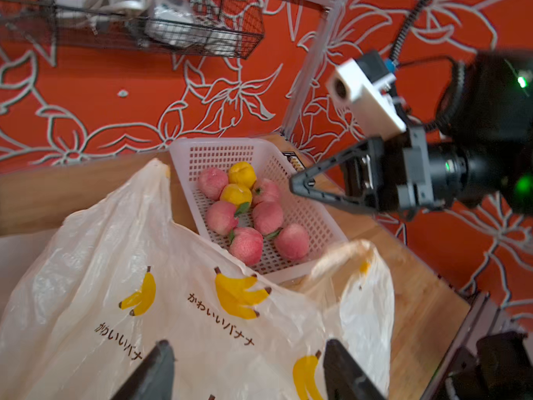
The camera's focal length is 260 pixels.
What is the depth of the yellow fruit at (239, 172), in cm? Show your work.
Actual size ≈ 6.4 cm
Opposite edges: (229, 169), (256, 178)
Size in pixels = √((256 − 229)² + (178 − 169)²) = 28 px
Depth = focal length × actual size ÷ size in pixels = 260 × 6.4 ÷ 28 = 59.4 cm
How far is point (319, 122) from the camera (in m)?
0.898
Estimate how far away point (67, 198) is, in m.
0.486
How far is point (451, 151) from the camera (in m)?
0.216
